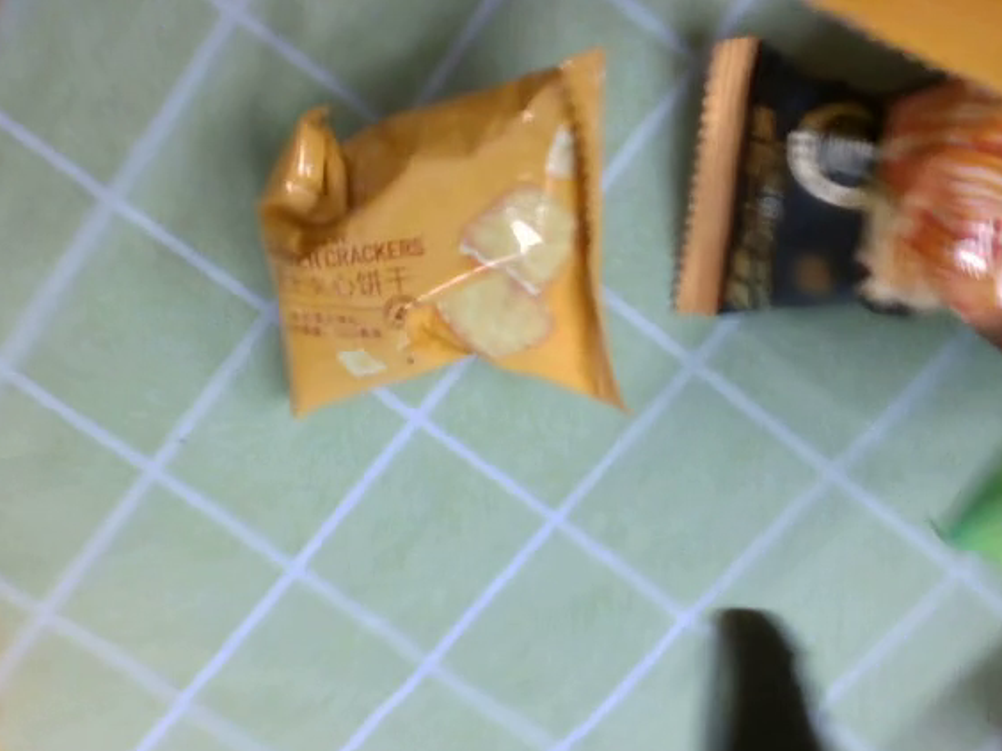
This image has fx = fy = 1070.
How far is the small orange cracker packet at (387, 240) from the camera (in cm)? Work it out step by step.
Real size: about 6.8 cm
Opposite edges: (266, 247), (600, 229)
Size in pixels = sqrt((600 - 266)^2 + (247 - 229)^2) = 334 px
Distance = focal length * real size / size in pixels = 1070 * 6.8 / 334 = 21.8 cm
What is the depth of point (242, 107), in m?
0.23
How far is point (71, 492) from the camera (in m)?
0.26
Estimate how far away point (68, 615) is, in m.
0.27
